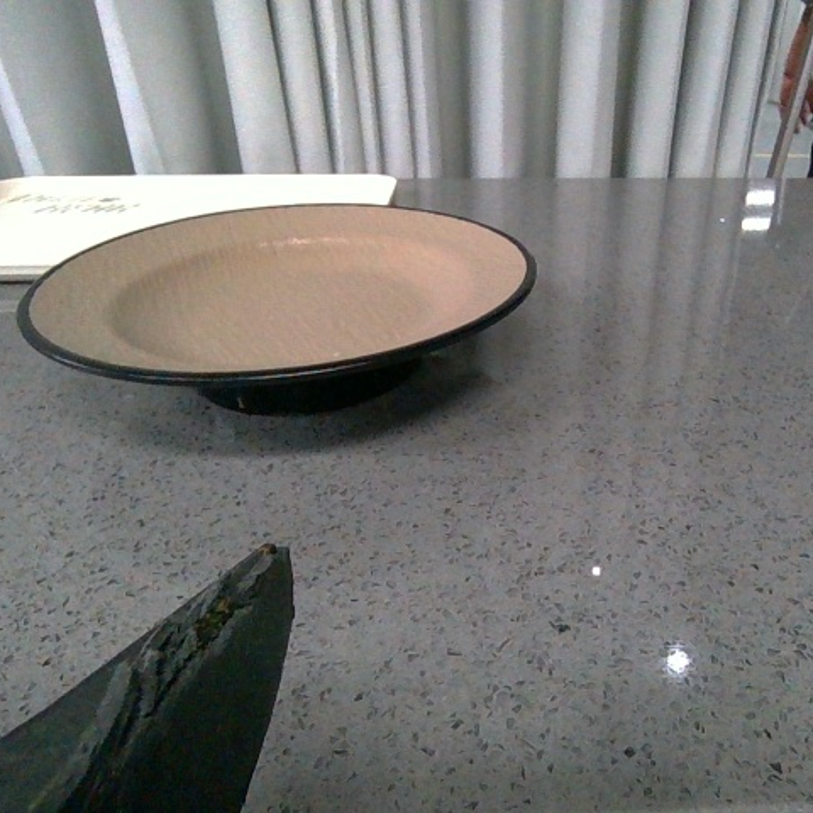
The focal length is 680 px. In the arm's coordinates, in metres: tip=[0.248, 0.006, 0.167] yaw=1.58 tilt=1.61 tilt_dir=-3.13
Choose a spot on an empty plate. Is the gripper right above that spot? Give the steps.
Empty plate: at (278, 297)
Going straight down, the gripper lands: below the picture
Offset right in the picture ≈ -0.129 m
Offset up in the picture ≈ 0.273 m
Picture right, in the arm's axes = (cos(yaw), sin(yaw)) = (cos(1.58), sin(1.58)) = (-0.009, 1.000)
Picture up, in the arm's axes = (-sin(yaw), cos(yaw)) = (-1.000, -0.009)
Move = offset right × picture right + offset up × picture up = -0.129 × (-0.009, 1.000) + 0.273 × (-1.000, -0.009) = (-0.272, -0.131) m
Goal = tip + move = (0.248, 0.006) + (-0.272, -0.131) = (-0.024, -0.125) m
Length of the move = √((-0.272)² + (-0.131)²) = 0.302 m
Lined up (within 0.02 m)? 0.302 ≥ 0.02, so no
